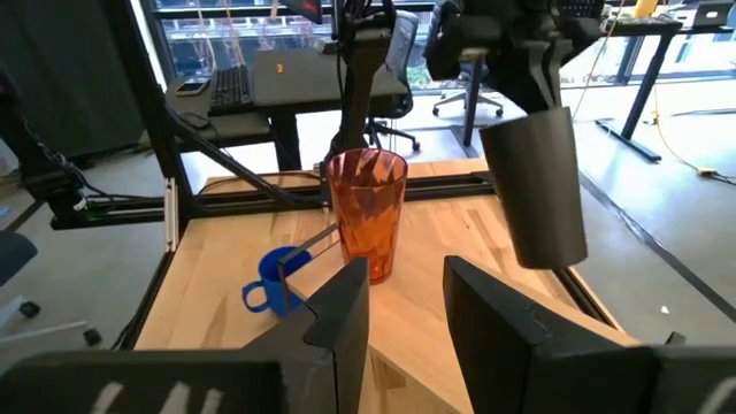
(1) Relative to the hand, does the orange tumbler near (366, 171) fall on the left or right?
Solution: left
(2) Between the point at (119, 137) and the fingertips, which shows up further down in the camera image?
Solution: the fingertips
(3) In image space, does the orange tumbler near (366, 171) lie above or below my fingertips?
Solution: above
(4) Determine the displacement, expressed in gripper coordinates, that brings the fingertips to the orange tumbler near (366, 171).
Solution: left: 23 mm / down: 64 mm / forward: 346 mm
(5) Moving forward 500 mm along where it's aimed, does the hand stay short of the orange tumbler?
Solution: nope
